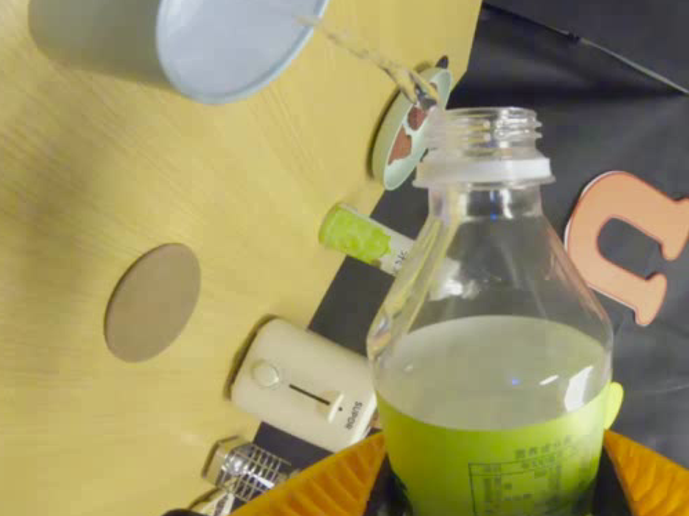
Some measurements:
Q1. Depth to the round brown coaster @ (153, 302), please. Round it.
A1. 34 cm

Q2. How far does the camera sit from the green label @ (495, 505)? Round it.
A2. 9 cm

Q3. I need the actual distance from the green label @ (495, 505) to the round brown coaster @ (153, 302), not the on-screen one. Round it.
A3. 32 cm

